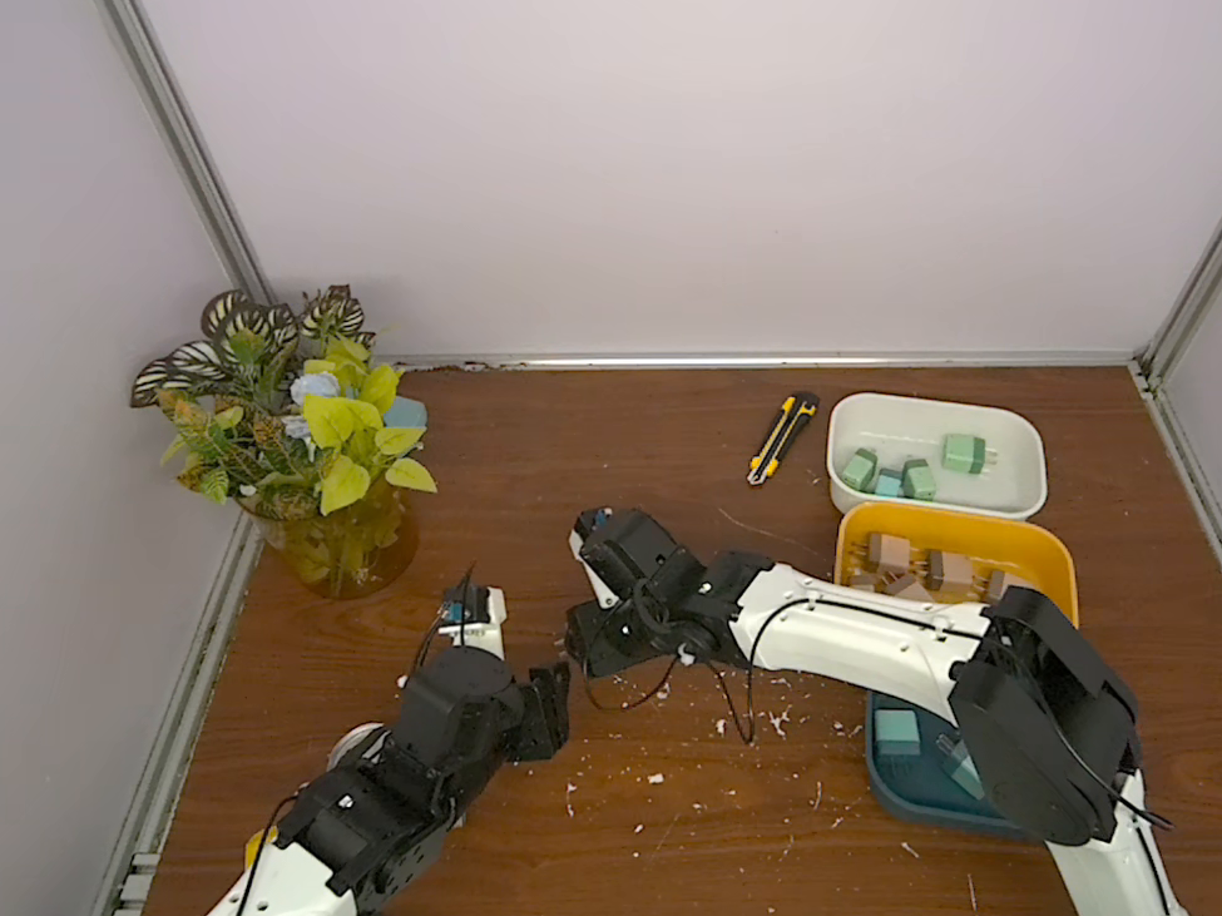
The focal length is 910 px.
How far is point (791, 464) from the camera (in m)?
1.13
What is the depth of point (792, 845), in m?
0.84
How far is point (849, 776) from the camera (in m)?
0.88
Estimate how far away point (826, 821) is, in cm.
85.2
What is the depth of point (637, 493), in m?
1.10
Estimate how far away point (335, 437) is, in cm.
84.0
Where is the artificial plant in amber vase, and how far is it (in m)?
(316, 434), 0.819 m
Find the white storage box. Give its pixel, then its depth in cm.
(924, 452), 111.1 cm
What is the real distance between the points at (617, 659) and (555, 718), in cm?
9.5
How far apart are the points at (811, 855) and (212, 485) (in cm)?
64.6
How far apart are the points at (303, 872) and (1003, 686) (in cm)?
42.1
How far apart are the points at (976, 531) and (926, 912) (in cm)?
39.0
